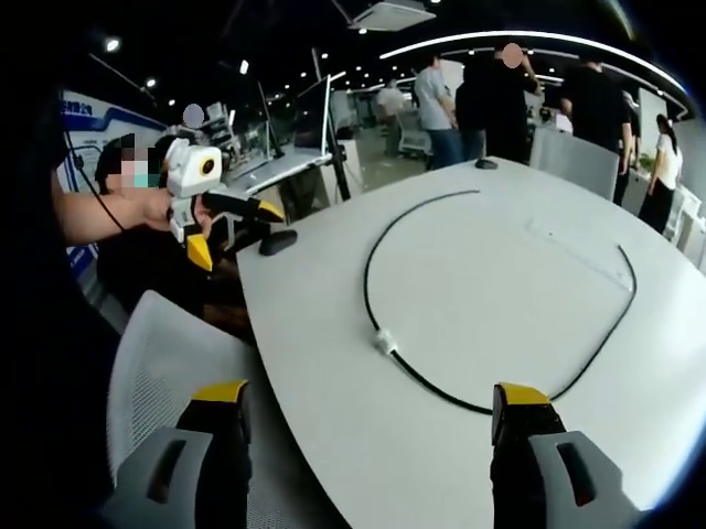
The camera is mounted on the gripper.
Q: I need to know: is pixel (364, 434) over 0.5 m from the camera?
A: no
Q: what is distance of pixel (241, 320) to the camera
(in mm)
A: 642
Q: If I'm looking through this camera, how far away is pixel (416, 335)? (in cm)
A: 29.0
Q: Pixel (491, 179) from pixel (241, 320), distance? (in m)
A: 0.958
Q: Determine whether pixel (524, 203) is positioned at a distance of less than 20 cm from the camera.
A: no
